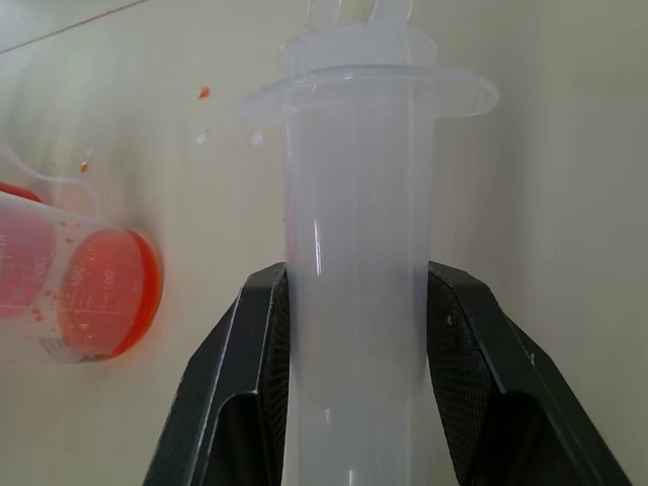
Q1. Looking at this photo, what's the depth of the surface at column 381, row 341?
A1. Around 3.2 inches.

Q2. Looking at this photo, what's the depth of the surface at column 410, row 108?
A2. Around 3.2 inches.

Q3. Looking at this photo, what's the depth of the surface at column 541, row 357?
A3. Around 2.4 inches.

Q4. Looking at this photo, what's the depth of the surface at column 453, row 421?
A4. Around 2.8 inches.

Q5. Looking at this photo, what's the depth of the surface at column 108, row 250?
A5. Around 7.1 inches.

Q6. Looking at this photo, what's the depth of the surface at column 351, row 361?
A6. Around 3.2 inches.

